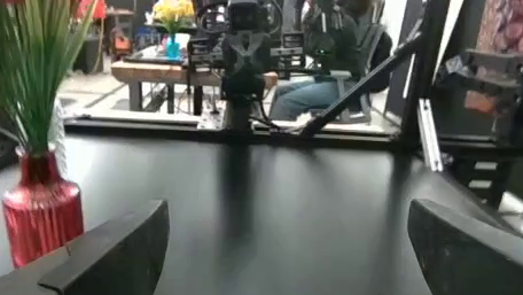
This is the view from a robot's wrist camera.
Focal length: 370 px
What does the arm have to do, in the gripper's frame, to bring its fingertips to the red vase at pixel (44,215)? 0.184m to the left / 0.093m down / 0.166m forward
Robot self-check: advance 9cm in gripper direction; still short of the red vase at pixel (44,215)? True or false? True
